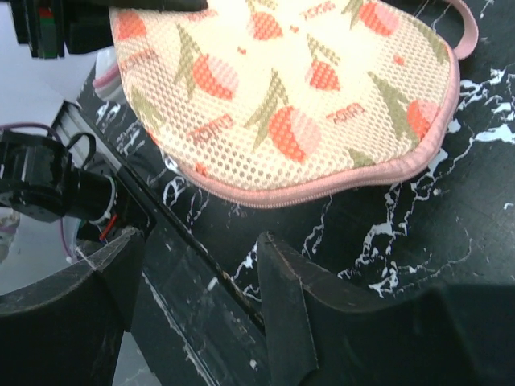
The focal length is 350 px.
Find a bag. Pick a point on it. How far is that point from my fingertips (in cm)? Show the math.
Where the fingertips would meet: at (197, 238), depth ≈ 14.9 cm
Bag: at (292, 96), depth ≈ 16.2 cm
Forward = object depth - fingertip depth = 16.2 - 14.9 = 1.3 cm
Right of the fingertips ≈ 4.3 cm
Down from the fingertips ≈ -6.4 cm
Distance = √(forward² + right² + down²) = √(1.3² + 4.3² + (-6.4)²) = 7.8 cm
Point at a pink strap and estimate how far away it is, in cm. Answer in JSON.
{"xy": [465, 47], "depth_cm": 22.1}
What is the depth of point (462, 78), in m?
0.224
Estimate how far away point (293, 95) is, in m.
0.162
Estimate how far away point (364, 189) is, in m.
0.248
